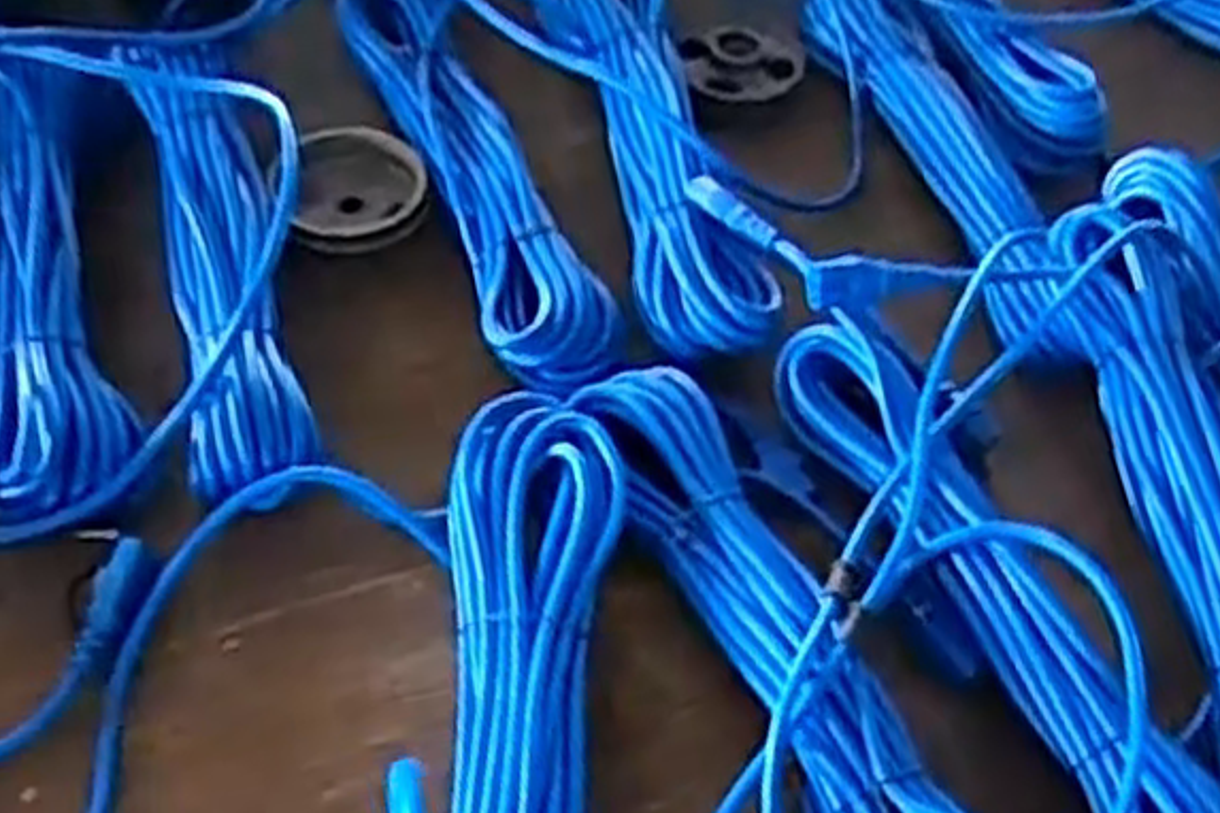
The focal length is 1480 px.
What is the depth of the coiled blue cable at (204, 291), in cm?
79.7
